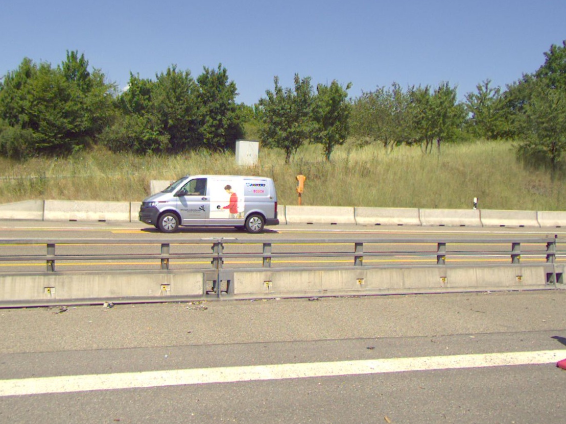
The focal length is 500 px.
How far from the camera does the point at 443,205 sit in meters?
26.6

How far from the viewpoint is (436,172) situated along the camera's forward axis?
32.9 meters

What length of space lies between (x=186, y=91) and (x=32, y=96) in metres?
12.6

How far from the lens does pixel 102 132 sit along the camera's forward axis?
39.3 metres

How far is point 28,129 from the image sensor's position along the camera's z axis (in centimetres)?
3511

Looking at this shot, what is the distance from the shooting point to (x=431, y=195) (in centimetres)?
3003

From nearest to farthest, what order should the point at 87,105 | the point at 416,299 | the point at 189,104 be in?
the point at 416,299 → the point at 87,105 → the point at 189,104

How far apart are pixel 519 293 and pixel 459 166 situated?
26.9 m

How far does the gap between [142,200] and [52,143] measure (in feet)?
68.4

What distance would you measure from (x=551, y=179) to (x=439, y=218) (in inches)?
522

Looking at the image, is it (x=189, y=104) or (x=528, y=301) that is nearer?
(x=528, y=301)

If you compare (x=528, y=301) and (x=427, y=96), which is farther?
(x=427, y=96)

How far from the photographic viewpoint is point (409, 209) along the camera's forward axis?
25865 mm

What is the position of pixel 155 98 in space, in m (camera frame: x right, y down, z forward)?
(-10.92, -9.36, 41.60)

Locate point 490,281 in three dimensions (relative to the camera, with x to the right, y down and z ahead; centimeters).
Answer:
(332, 108, 889)

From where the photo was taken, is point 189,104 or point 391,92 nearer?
point 391,92

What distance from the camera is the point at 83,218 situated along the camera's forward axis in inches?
775

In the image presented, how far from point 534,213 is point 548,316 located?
23.7 metres

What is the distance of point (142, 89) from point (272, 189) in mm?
27285

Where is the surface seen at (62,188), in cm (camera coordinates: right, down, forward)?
(-1072, -108, 2311)

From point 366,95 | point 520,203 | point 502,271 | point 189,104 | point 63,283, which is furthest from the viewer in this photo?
point 189,104

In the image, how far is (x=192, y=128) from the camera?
1765 inches

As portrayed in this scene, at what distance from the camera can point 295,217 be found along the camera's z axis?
18022mm
